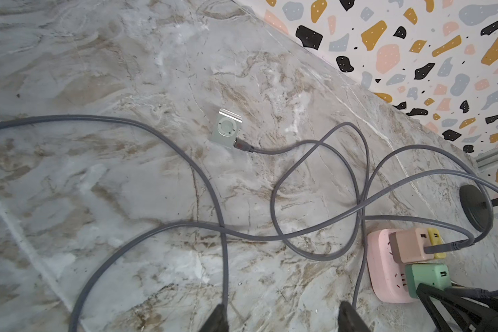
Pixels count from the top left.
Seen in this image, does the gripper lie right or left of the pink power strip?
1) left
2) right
1

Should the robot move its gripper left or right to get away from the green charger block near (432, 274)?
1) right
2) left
2

